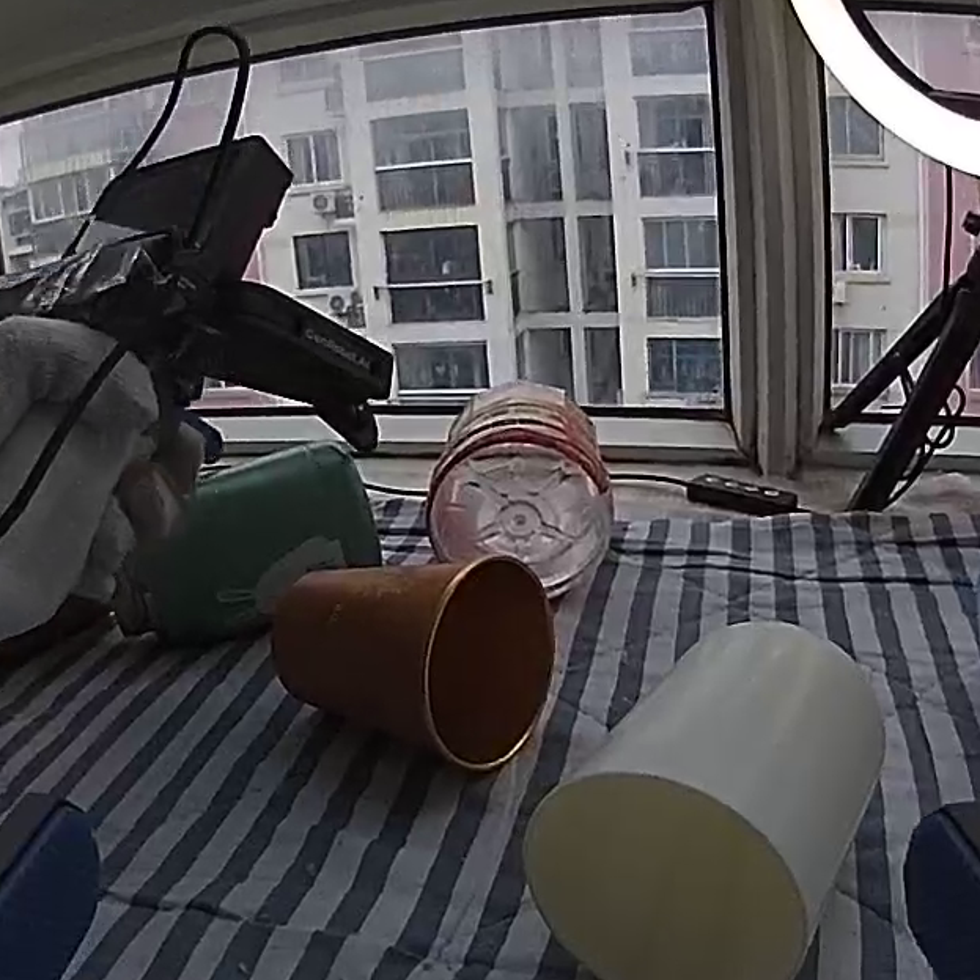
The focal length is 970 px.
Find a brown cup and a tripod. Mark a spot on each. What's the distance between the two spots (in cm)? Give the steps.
Brown cup: at (478, 664), depth ~ 34.3 cm
Tripod: at (960, 315), depth ~ 48.2 cm
Difference in the image plane ~ 30.8 cm
Depth difference = 48.2 - 34.3 = 13.9 cm
Total distance = sqrt(difference in the image plane**2 + depth difference**2) = sqrt(30.8**2 + 13.9**2) = 33.8 cm
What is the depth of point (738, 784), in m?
0.206
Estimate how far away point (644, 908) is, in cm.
21.7
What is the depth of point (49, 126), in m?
0.736
